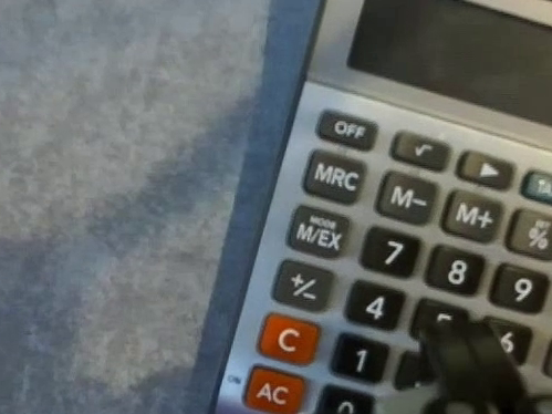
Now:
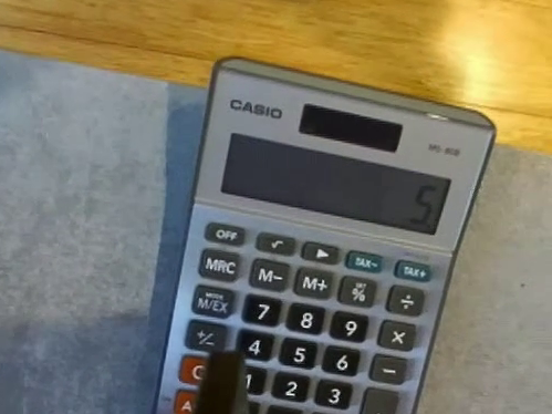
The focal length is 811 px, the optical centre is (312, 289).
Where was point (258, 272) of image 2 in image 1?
[391, 192]
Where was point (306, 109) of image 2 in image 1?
out of view
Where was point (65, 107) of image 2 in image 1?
out of view
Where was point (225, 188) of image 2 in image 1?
[353, 61]
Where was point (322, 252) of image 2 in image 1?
[489, 169]
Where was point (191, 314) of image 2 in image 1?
[285, 251]
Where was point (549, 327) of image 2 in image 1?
out of view
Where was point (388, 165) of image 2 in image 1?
out of view
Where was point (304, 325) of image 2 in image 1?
[453, 280]
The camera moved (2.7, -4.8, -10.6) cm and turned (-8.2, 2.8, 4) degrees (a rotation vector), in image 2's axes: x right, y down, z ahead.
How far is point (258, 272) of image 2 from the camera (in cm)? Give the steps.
In image 1: (391, 192)
Lens distortion: small
Corrected for the turn = (391, 192) rotated by (8.2, -2.8, -4) degrees = (342, 68)
Shift in y = 68 - 272 = -204 px
Pixels from centre = 68 - 289 = -221 px
Depth = (focal length × move down - pixels from centre × move ahead) / shift = (811 × (-4.8) - (-221) × (-10.6)) / (-204) = (-3892.8 - 2342.6) / (-204) = -6235.4 / (-204) = 30.6 cm
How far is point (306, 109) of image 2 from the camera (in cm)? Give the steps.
In image 1: out of view, so can't triangulate
Depth ≈ 28.6 cm
